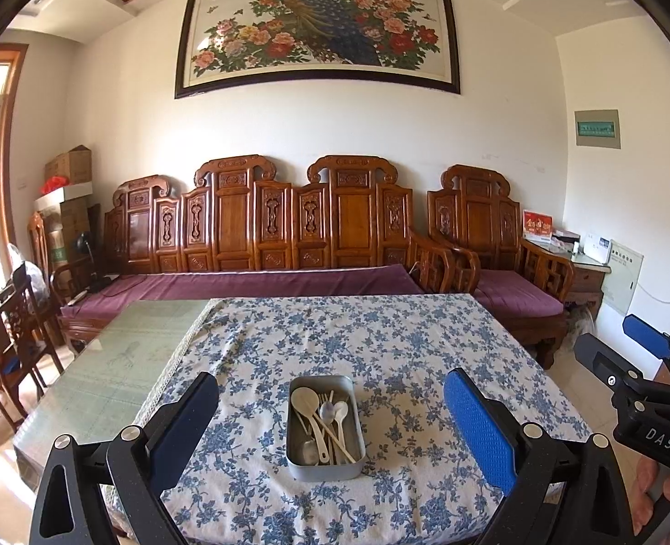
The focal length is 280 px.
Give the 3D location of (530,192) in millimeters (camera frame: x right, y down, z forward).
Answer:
(1416, -612, 1626)

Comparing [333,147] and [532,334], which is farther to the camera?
[333,147]

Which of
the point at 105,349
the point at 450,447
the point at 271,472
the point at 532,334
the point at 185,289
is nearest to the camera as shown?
the point at 271,472

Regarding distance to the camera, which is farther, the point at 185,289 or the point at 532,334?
the point at 185,289

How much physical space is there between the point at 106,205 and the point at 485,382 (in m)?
2.423

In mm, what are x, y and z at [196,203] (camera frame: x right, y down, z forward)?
(-857, -441, 1566)

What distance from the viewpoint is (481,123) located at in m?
1.504

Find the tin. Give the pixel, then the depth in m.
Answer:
(324, 469), 0.340 m

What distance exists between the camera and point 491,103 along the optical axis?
1.452 metres

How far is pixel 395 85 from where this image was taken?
1436 millimetres

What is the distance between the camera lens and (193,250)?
5.213 ft

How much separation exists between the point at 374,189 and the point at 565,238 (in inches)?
57.24

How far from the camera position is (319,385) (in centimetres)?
53.9

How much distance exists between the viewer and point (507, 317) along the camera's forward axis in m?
1.101

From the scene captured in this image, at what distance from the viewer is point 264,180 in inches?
61.61

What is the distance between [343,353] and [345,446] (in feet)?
0.935

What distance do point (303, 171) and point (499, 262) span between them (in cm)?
138.1

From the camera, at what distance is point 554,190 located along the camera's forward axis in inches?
63.71
